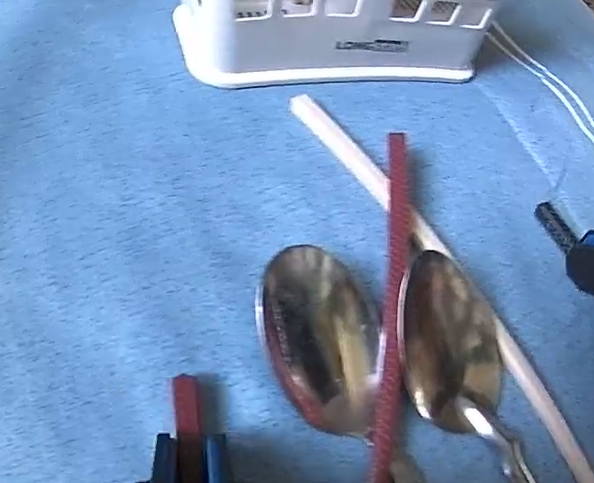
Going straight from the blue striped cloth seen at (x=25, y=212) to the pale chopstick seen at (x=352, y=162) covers 0.115 m.
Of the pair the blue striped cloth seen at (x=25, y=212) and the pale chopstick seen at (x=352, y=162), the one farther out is the pale chopstick.
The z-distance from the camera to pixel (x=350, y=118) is 0.198 m.
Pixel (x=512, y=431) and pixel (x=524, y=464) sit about 0.012 m from each other.
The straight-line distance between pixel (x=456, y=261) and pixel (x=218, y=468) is 0.112 m.
